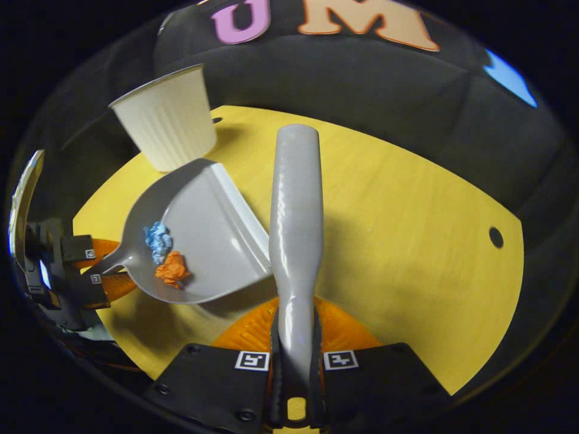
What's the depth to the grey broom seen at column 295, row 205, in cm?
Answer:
about 10.7cm
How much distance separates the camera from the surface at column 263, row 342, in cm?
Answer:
about 7.6cm
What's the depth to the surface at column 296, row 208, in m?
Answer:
about 0.107m
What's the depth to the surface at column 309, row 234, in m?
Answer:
about 0.103m
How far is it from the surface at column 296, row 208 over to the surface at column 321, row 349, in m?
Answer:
about 0.082m
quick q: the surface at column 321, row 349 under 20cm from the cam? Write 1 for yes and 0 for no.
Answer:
1
